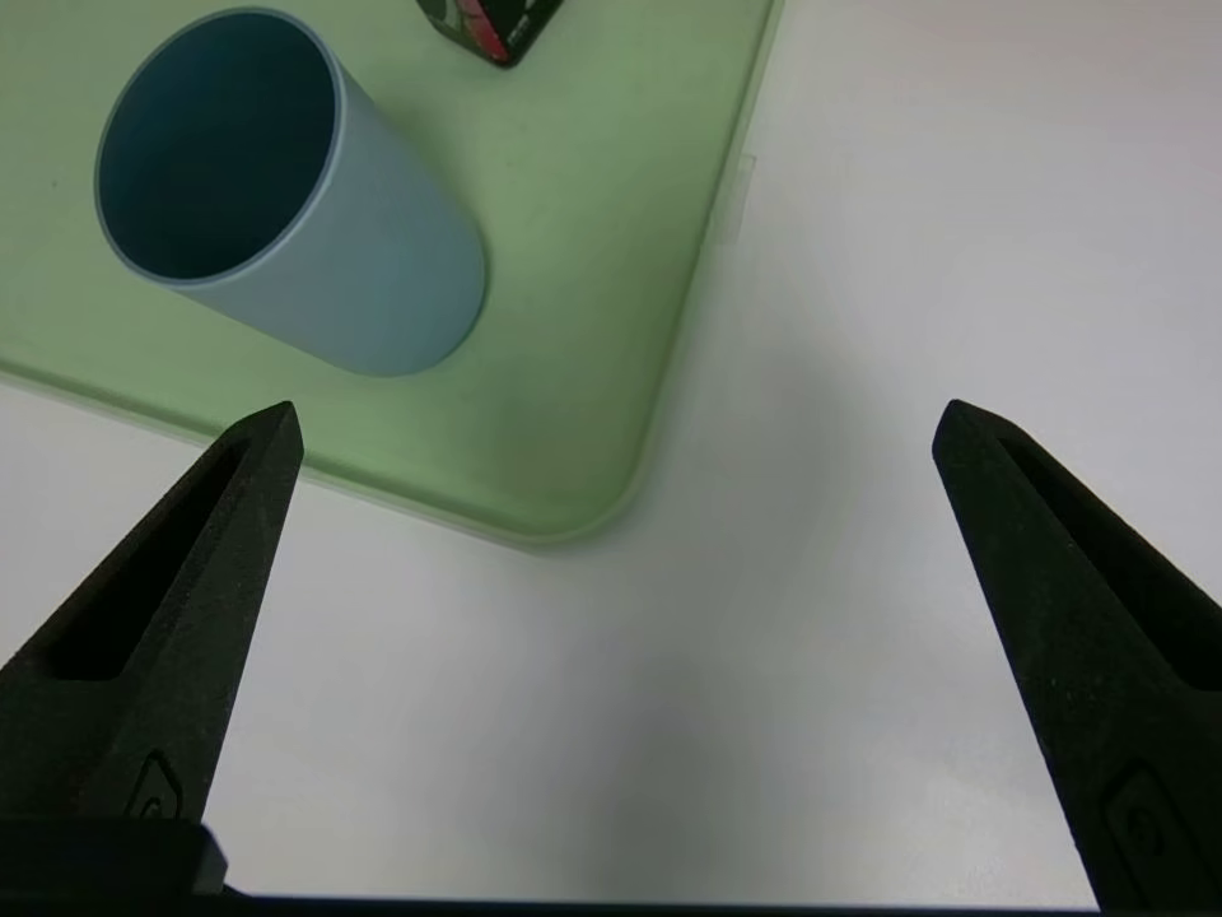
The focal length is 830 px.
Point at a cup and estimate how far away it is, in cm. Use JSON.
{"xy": [318, 195], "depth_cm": 18.2}
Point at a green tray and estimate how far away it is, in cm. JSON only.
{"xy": [573, 142], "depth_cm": 28.4}
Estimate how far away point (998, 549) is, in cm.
9.9
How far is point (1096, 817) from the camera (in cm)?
7.8
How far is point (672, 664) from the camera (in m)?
0.249
